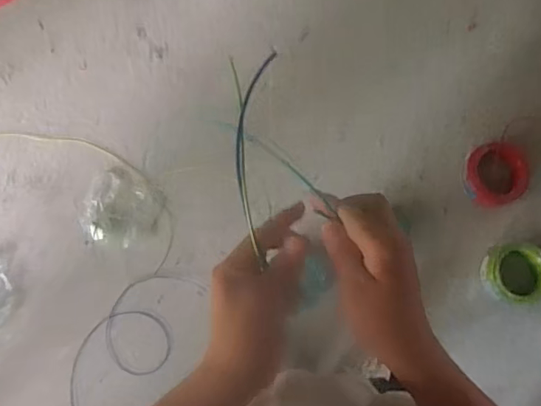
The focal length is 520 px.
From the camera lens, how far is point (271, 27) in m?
1.641

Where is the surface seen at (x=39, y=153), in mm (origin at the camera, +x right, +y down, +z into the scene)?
(-692, -146, 1601)

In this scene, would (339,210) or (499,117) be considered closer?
(339,210)

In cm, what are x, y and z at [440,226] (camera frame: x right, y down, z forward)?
(53.0, 7.5, 159.1)

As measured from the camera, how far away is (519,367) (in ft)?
4.990

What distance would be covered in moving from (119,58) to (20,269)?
70.4 centimetres

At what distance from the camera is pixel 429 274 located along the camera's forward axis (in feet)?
5.275

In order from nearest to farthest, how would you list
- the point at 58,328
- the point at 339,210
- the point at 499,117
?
the point at 339,210 < the point at 58,328 < the point at 499,117

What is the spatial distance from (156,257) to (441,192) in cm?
88.8

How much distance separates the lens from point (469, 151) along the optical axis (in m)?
1.552

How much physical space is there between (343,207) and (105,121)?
133.1 centimetres

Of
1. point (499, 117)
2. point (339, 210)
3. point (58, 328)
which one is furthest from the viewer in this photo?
point (499, 117)

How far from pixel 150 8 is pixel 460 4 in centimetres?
99.7

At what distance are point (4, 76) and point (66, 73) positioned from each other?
187 mm

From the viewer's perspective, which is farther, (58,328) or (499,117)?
(499,117)

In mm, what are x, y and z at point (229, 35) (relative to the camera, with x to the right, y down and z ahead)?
(-130, -533, 1683)

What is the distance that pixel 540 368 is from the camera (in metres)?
1.519

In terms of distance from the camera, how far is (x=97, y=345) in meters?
1.512

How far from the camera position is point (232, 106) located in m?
1.658

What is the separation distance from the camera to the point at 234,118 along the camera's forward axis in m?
1.642

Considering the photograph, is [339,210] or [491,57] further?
[491,57]

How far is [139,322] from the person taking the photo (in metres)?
1.530

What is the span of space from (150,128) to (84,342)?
661 millimetres
